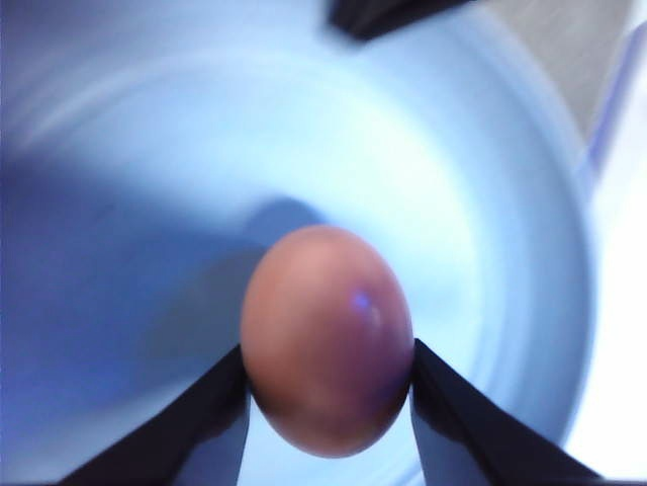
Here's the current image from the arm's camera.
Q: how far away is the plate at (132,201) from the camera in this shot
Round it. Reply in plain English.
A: From the lens, the plate at (132,201) is about 0.14 meters away.
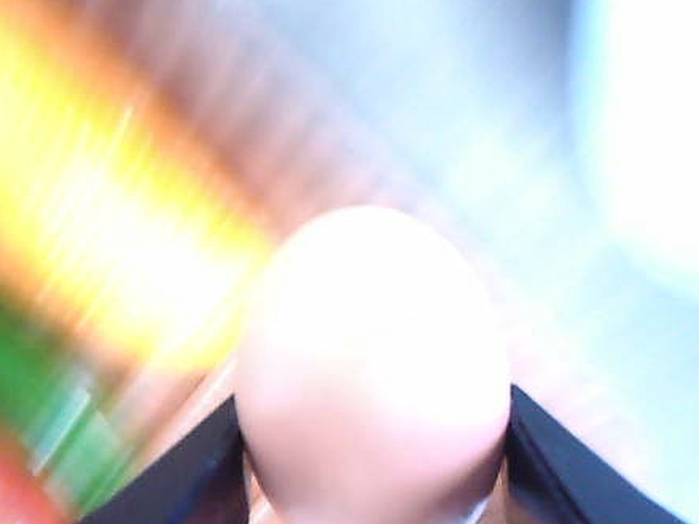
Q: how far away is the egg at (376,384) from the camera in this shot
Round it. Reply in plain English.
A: From the lens, the egg at (376,384) is about 0.10 meters away.
